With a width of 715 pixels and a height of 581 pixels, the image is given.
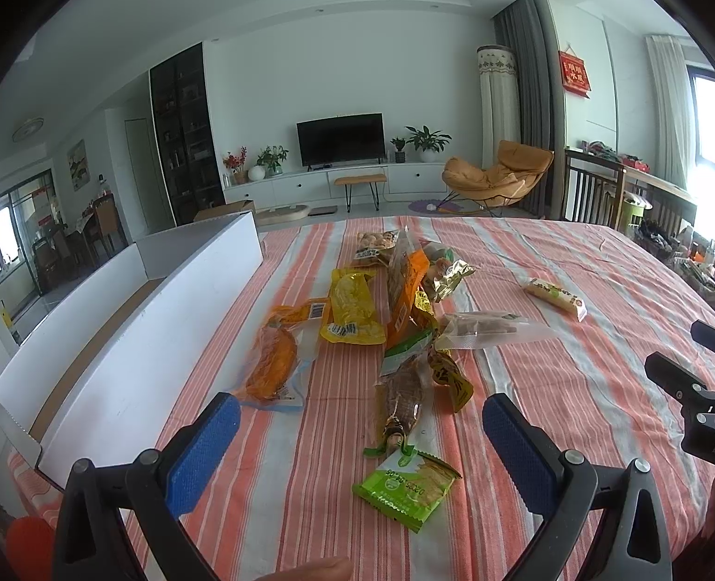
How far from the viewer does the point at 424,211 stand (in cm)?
223.1

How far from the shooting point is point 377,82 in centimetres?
228.0

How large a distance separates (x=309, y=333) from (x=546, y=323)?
27.5 cm

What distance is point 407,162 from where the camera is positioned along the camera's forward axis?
2.603m

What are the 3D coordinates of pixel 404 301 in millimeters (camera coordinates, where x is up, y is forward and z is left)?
(-10, 265, -44)

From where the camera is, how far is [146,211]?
337.4cm

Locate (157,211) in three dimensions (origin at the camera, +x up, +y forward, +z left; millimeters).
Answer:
(1223, 3372, 2923)

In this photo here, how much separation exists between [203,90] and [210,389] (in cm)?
332.9

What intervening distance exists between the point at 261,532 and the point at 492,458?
171mm

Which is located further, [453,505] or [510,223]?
[510,223]

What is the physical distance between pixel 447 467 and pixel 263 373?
17.5 cm

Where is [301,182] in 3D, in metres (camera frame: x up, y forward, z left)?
(1.080, 2.673, 0.554)

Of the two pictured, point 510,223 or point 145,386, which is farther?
point 510,223

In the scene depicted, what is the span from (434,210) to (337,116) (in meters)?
1.378

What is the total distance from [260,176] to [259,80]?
1.099 meters

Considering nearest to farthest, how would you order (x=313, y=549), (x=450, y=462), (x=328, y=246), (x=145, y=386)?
(x=313, y=549), (x=450, y=462), (x=145, y=386), (x=328, y=246)

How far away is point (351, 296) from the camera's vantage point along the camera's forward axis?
336mm

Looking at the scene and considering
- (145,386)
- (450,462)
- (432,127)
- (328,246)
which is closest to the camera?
(450,462)

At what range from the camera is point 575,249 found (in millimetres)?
454

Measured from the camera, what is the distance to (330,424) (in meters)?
0.209

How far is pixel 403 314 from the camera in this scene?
10.71 inches

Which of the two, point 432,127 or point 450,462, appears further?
point 432,127

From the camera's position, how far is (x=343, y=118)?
246.4 cm
